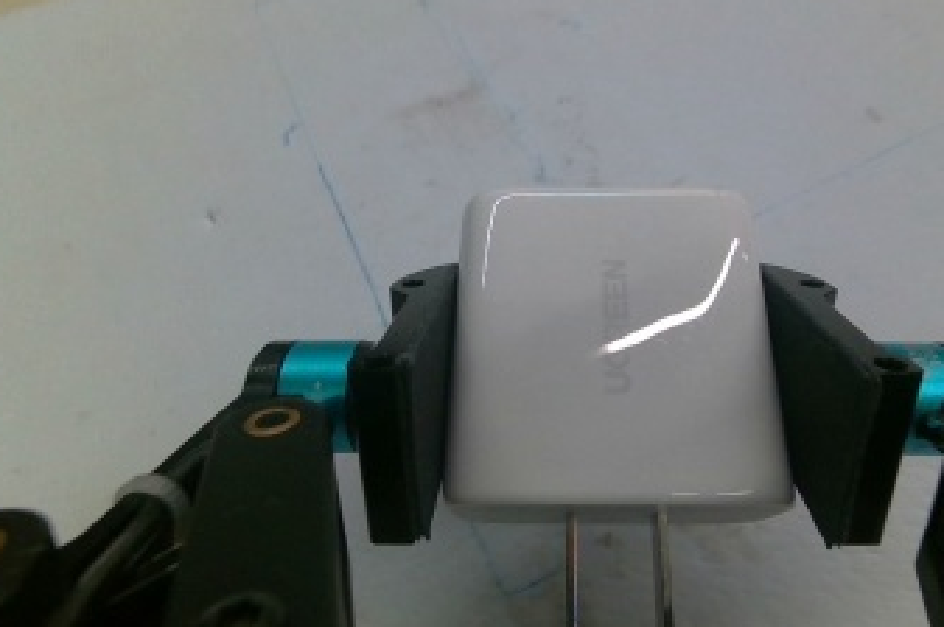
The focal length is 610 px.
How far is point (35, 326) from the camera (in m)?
0.157
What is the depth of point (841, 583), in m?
0.115
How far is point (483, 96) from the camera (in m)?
0.185
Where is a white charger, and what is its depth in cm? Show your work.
Pixel: (614, 424)
Edge pixels: (452, 412), (777, 412)
Apparent size = 777 − 452 = 325 px
Real size ≈ 4.1 cm
Distance from the camera = focal length × real size / apparent size = 610 × 4.1 / 325 = 7.7 cm
